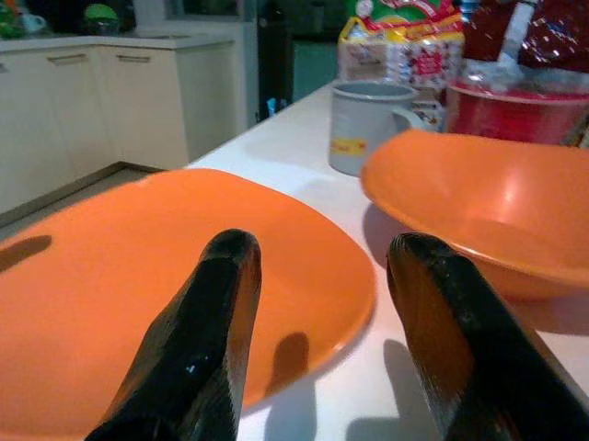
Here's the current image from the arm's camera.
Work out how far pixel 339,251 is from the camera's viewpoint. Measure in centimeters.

about 23.0 cm

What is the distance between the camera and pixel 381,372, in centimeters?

about 17.0 cm

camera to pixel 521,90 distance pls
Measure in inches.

about 15.5 in

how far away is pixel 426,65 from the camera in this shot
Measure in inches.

about 16.8 in

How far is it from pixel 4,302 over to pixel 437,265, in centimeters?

about 21.5 cm

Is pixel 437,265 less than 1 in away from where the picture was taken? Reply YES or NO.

NO

